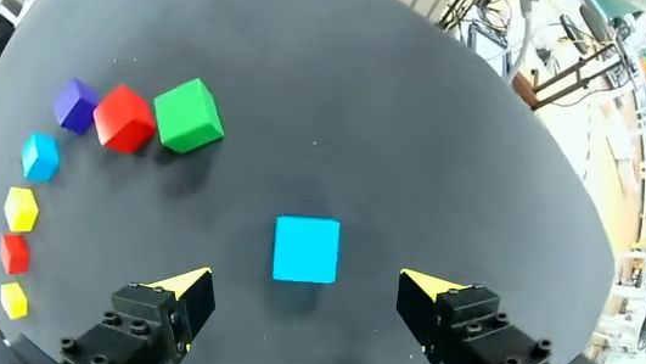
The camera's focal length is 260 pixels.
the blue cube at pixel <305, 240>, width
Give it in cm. 3.0 cm.
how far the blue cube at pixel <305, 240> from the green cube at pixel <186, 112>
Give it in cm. 9.1 cm.
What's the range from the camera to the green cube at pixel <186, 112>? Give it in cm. 12.4 cm.
